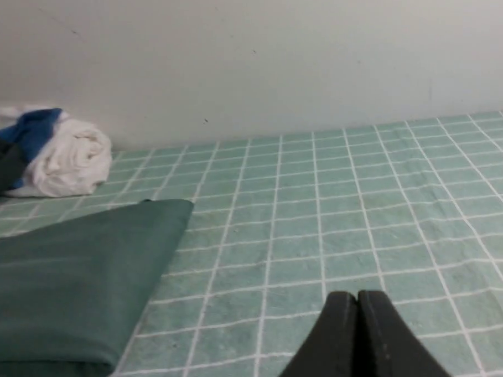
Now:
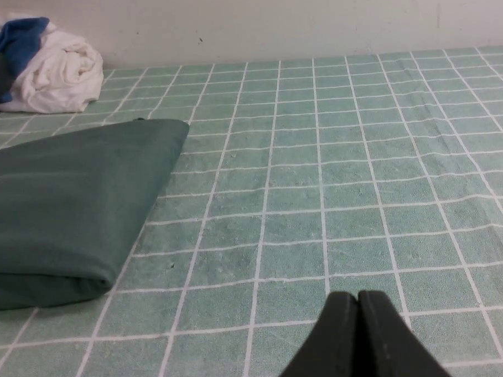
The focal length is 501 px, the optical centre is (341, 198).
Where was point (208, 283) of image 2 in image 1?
[209, 361]
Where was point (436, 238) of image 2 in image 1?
[435, 304]
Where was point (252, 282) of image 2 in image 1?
[253, 358]
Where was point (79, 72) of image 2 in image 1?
[88, 156]
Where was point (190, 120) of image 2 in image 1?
[194, 197]
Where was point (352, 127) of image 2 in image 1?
[351, 196]
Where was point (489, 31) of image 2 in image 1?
[479, 98]
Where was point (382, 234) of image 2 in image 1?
hidden
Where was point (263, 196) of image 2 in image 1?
[264, 270]
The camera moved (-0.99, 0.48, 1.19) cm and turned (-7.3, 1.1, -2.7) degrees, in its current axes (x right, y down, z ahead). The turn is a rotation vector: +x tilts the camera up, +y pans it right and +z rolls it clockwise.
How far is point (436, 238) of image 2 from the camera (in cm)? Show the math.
In image 1: (435, 304)
Lens distortion: small
Corrected for the turn = (435, 304) rotated by (7.3, -1.1, 2.7) degrees = (420, 242)
Parallax in x = 420 - 436 = -16 px
Pixels from centre = 420 - 341 = 79 px
Depth = (focal length × move right - pixels from centre × move ahead) / parallax = (501 × (-0.99) - 79 × 1.19) / (-16) = (-495.99 - 94.01) / (-16) = -590 / (-16) = 36.9 cm
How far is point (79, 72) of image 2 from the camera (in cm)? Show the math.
In image 1: (88, 156)
Lens distortion: small
Corrected for the turn = (88, 156) rotated by (7.3, -1.1, 2.7) degrees = (74, 77)
Parallax in x = 74 - 79 = -5 px, too small to triangulate
Estimated depth ≈ 66.5 cm
